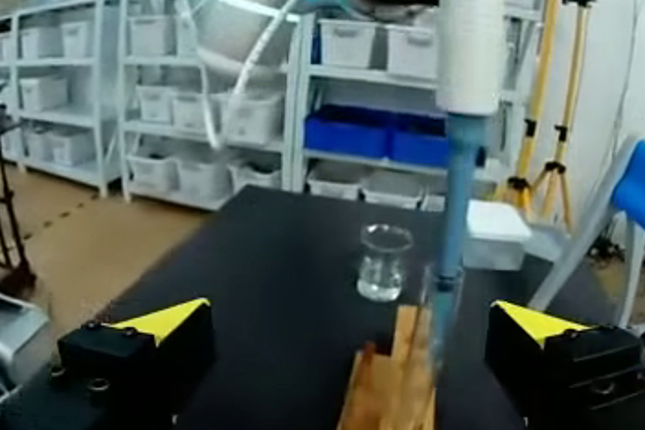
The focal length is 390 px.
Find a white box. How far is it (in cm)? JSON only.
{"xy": [348, 43], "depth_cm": 183.1}
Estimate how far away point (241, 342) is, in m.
0.38
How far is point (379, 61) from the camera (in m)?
1.99
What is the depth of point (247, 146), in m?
1.97
